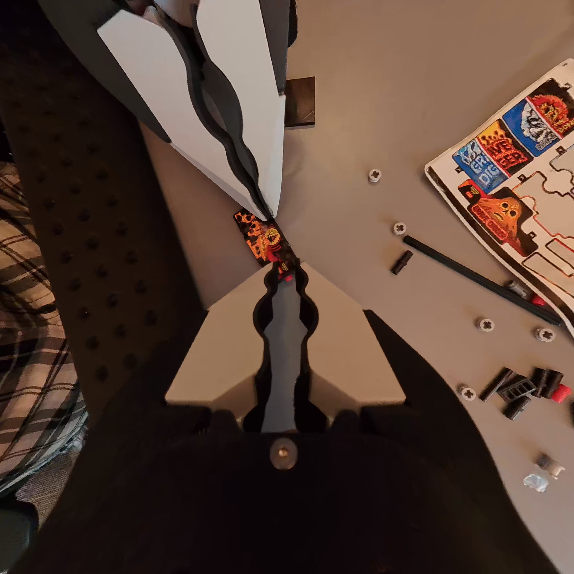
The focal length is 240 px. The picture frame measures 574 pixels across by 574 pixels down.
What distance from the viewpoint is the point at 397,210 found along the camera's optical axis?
15.5 centimetres

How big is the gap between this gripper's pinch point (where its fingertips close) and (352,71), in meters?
0.14

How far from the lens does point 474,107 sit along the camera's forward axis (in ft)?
0.49

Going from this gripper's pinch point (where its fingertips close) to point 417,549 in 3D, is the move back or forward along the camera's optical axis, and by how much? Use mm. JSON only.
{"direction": "back", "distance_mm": 114}

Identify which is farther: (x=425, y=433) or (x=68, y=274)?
(x=68, y=274)

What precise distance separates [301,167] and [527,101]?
0.14m

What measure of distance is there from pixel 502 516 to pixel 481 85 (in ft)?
0.70

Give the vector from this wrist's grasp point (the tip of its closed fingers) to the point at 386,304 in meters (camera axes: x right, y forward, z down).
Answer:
(0.063, 0.001, 0.026)

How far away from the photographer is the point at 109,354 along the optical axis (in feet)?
0.53

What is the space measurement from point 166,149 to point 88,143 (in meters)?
0.05

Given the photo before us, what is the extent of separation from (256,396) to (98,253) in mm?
163

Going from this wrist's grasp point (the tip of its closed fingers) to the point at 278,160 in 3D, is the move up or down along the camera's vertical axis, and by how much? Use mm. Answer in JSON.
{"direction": "up", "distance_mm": 53}

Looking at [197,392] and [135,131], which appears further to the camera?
[135,131]

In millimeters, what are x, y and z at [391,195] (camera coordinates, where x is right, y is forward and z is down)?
(67, 156, -59)

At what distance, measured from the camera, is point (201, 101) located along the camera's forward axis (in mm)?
115

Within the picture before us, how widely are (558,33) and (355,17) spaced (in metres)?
0.12

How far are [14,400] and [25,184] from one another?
175mm

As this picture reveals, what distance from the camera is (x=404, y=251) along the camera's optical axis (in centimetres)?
15.3

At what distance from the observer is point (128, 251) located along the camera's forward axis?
16.2 centimetres

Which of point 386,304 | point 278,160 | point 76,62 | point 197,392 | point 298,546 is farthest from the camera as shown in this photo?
point 76,62

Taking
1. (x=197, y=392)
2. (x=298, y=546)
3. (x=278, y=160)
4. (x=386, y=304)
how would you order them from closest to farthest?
(x=298, y=546) → (x=197, y=392) → (x=278, y=160) → (x=386, y=304)

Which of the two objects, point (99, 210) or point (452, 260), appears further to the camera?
point (99, 210)

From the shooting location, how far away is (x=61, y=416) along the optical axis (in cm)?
24.4

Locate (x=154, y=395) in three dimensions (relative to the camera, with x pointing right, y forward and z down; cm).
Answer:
(-3.5, 6.4, 2.9)

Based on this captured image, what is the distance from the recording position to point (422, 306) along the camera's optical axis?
150mm

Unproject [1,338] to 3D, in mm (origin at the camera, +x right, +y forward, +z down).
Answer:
(-219, 184, 39)

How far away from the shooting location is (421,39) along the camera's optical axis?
157 millimetres
